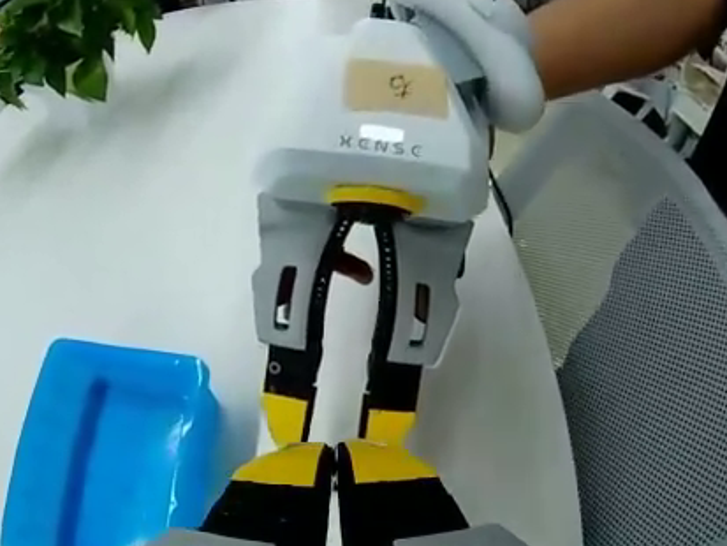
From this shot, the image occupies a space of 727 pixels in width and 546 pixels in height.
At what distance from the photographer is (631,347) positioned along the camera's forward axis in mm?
226

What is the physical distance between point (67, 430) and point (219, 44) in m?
0.891

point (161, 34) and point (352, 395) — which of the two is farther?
point (161, 34)

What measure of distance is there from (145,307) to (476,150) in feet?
0.918

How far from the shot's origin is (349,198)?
0.301 feet

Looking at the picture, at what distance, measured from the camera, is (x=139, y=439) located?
19.6 centimetres

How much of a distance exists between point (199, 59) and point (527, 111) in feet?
2.704

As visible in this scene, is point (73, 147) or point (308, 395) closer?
point (308, 395)

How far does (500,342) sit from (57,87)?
0.615m

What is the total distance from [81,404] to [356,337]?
0.687ft

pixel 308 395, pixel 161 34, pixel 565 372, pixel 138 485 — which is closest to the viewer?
pixel 308 395

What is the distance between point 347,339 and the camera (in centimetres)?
26.4

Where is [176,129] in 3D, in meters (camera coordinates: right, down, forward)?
(-0.260, -0.205, 0.451)

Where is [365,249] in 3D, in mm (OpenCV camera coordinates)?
(2, -21, 321)

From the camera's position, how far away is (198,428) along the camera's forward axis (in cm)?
17.7

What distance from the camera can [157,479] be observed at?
0.593ft

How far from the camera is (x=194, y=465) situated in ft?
0.550

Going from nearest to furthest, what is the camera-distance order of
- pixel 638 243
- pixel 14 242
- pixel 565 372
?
pixel 638 243 → pixel 565 372 → pixel 14 242

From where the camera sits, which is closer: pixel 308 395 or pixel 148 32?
pixel 308 395

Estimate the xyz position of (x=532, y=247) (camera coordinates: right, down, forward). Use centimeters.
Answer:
(17.0, -2.5, 34.6)

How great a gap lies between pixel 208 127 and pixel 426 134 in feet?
1.528

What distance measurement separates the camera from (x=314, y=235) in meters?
0.148

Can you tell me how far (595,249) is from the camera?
0.932 ft
